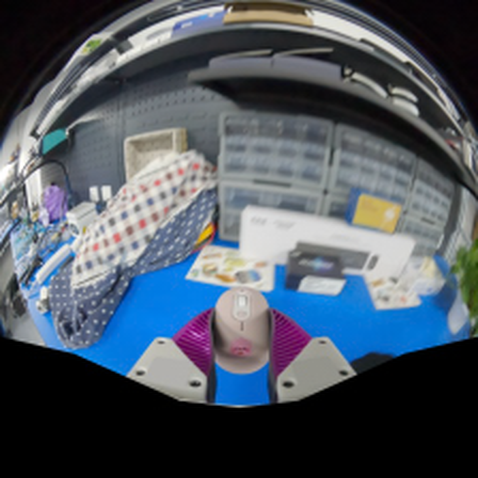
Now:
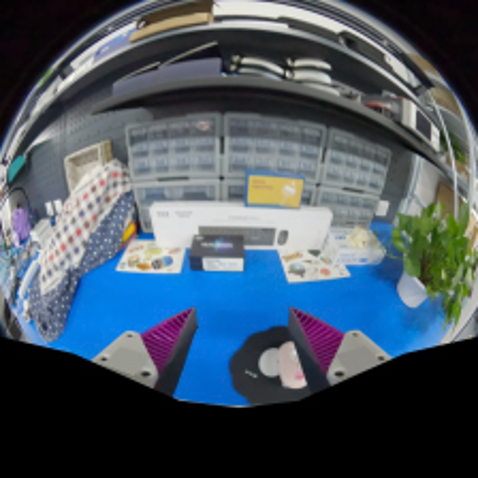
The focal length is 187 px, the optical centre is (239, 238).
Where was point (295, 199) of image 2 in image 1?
[392, 224]
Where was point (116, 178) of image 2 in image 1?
[196, 170]
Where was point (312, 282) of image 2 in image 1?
[394, 310]
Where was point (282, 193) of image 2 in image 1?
[383, 216]
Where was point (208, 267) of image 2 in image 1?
[304, 288]
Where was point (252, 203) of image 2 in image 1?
[356, 224]
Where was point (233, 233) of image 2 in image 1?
[330, 253]
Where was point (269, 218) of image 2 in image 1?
[367, 241]
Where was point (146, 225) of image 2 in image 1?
[225, 230]
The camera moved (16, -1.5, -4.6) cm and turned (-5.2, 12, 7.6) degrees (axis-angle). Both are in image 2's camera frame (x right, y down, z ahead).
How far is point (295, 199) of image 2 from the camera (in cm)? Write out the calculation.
Same point in image 1: (392, 224)
Lens distortion: too large to triangulate
Depth by eye ~ 48.1 cm
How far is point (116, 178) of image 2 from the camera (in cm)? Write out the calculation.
Same point in image 1: (196, 170)
Lens distortion: too large to triangulate
Depth by eye ~ 50.9 cm
